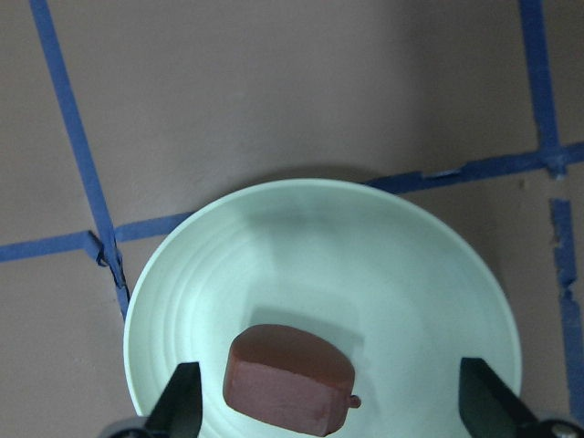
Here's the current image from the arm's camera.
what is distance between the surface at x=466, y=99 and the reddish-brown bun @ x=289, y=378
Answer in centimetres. 15.6 cm
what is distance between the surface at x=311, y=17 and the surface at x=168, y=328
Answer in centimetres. 17.7 cm
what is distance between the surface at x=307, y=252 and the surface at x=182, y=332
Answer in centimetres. 8.3 cm
